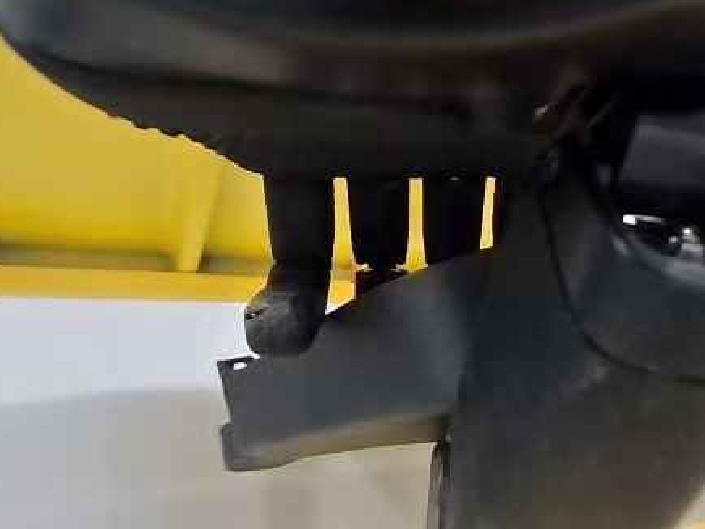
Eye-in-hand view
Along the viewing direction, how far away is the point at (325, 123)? Approx. 6.8cm.
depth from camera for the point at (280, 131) Approx. 7.2cm.
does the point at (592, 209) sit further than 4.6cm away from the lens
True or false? True.
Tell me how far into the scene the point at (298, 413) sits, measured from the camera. Approx. 12.4cm.
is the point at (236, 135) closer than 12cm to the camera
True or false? True.
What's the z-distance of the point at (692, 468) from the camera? Approx. 6.6cm.
